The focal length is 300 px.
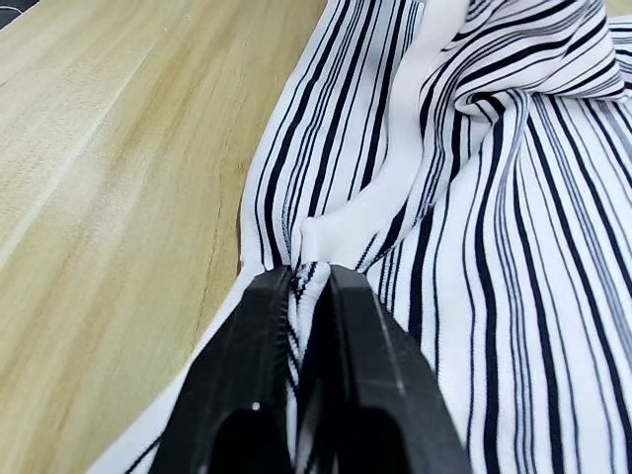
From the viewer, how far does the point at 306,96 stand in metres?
0.161

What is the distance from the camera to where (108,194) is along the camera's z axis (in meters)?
0.116

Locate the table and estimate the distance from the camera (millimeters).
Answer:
(110, 148), 129 millimeters

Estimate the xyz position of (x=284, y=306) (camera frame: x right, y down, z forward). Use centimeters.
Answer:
(-0.7, 1.3, 7.4)

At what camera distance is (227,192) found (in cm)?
12.1

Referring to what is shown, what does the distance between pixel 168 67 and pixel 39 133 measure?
0.074 m

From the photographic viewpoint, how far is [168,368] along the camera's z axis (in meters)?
0.085

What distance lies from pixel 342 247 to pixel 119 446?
8.5cm

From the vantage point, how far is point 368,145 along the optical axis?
0.144 metres

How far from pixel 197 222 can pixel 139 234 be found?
0.020m

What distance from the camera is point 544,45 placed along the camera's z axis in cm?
13.6

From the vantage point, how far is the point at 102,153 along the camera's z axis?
0.128 metres

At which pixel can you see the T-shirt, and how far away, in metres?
[473, 198], 0.124 metres

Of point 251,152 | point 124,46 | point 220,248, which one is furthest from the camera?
point 124,46

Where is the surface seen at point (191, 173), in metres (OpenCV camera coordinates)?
(-0.052, -0.034, 0.126)

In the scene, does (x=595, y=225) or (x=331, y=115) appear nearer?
(x=595, y=225)

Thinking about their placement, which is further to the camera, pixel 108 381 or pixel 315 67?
pixel 315 67

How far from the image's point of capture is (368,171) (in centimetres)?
13.4
